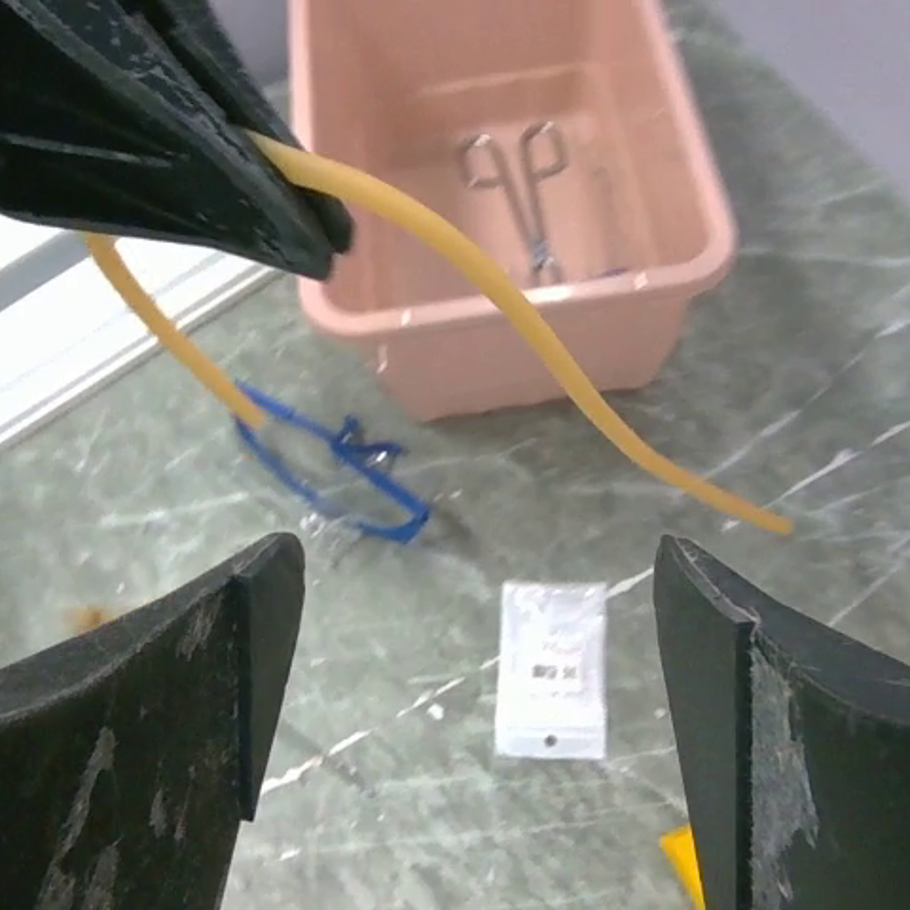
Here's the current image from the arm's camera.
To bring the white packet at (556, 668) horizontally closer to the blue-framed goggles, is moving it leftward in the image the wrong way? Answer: No.
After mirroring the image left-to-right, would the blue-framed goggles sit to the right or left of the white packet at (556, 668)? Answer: Right.
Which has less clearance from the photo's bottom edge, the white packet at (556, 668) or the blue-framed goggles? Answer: The white packet.
